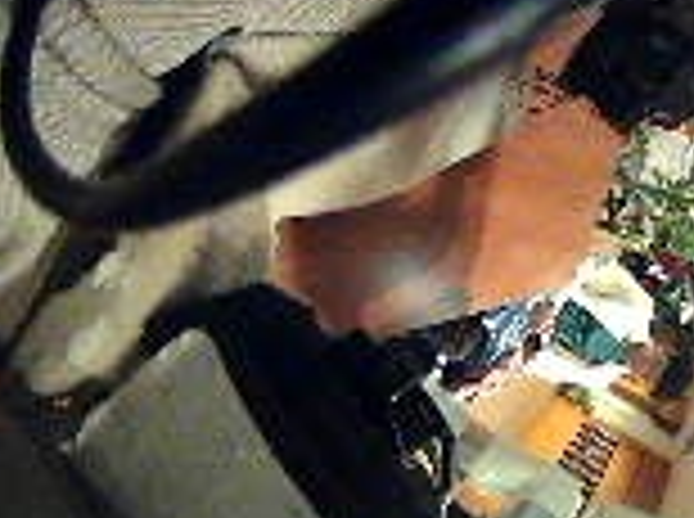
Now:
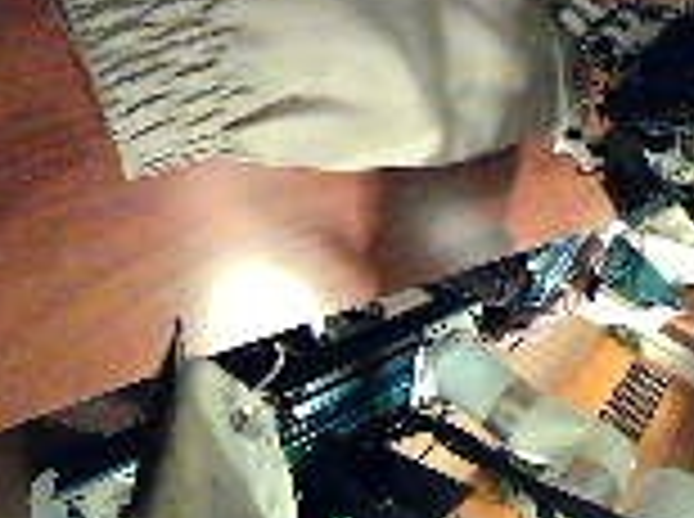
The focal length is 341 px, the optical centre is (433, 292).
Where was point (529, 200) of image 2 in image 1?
[489, 263]
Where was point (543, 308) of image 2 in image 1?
[497, 362]
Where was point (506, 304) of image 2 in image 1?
[465, 357]
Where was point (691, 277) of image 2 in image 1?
[638, 336]
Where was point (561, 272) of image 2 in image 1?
[515, 331]
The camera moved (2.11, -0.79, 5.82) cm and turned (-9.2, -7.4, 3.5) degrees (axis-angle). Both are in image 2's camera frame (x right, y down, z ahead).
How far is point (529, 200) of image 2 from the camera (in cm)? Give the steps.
In image 1: (489, 263)
Lens distortion: small
With the camera's turn undone = (489, 263) rotated by (9.2, 7.4, -3.5) degrees = (534, 200)
Shift in x = 534 - 529 = 5 px, too small to triangulate
Depth ~ 39.6 cm
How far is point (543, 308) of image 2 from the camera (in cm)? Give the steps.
In image 1: (497, 362)
Lens distortion: small
With the camera's turn undone = (497, 362) rotated by (9.2, 7.4, -3.5) degrees = (545, 302)
Shift in y = 302 - 308 = -6 px, too small to triangulate
Depth ~ 93.6 cm
